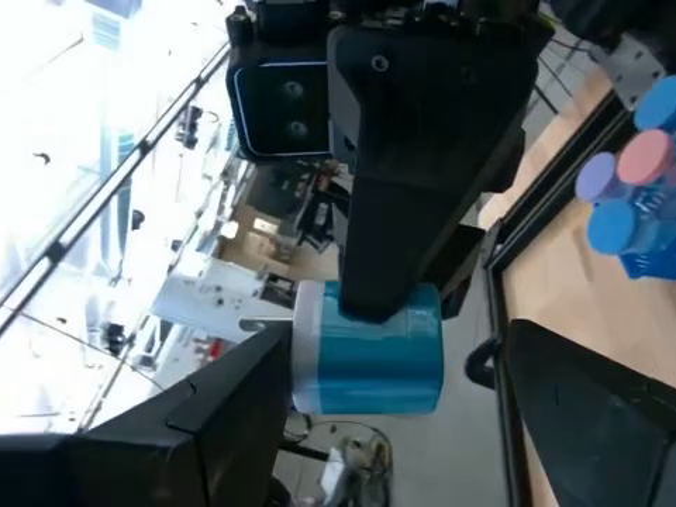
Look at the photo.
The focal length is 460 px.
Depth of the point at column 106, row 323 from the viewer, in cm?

460.8 cm.

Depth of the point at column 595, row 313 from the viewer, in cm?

45.5 cm.

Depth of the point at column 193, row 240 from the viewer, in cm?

502.4 cm.

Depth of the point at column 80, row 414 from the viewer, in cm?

444.1 cm.

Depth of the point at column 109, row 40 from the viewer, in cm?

363.9 cm.

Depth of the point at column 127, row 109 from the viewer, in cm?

388.7 cm.

